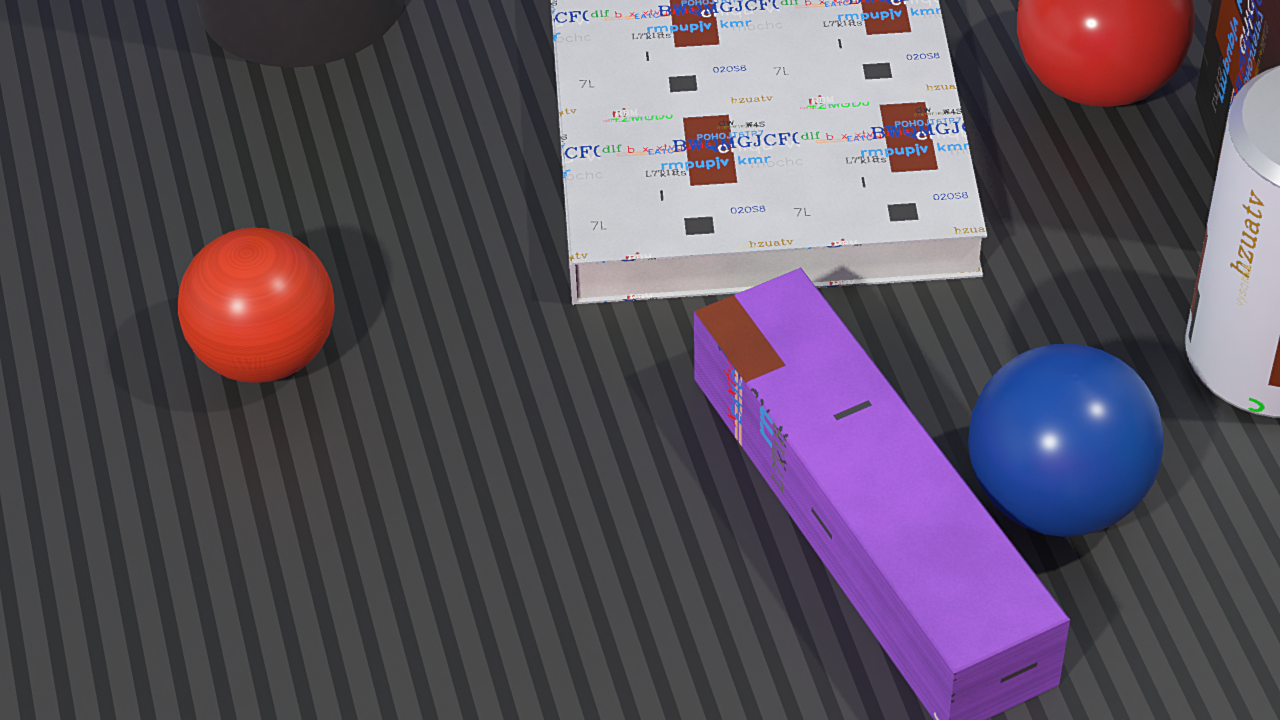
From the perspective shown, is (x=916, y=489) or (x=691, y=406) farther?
(x=691, y=406)

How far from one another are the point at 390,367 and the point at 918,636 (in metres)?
0.238

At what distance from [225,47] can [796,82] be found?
0.239m

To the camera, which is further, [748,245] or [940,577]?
[748,245]

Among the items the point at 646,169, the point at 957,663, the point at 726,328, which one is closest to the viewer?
the point at 957,663

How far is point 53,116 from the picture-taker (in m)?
1.112

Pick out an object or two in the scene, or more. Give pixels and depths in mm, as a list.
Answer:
- box (879,501): 926 mm

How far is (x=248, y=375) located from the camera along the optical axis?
3.259 feet

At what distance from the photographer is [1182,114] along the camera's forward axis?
109.8 centimetres

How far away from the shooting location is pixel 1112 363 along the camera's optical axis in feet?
3.065

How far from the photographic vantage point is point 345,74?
3.689ft

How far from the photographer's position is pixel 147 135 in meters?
1.104

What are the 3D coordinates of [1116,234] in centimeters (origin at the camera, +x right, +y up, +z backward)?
(18.3, 4.8, -105.7)

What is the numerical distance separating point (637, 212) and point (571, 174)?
0.033 m

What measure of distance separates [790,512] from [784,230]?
119 millimetres

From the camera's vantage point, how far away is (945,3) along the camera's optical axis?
1144 millimetres

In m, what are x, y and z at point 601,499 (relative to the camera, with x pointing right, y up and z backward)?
(-0.014, -0.050, -0.979)

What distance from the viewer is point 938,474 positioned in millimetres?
933
